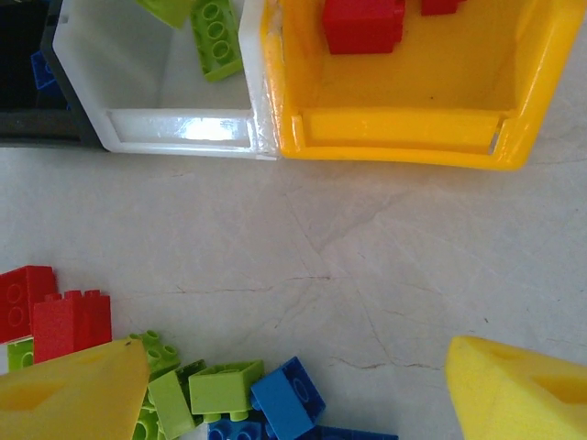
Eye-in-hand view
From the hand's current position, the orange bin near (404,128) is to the right.
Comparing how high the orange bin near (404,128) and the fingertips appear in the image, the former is higher.
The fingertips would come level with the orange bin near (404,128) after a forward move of 0.108 m.
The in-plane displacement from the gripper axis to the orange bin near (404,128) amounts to 0.053 m right and 0.036 m up.
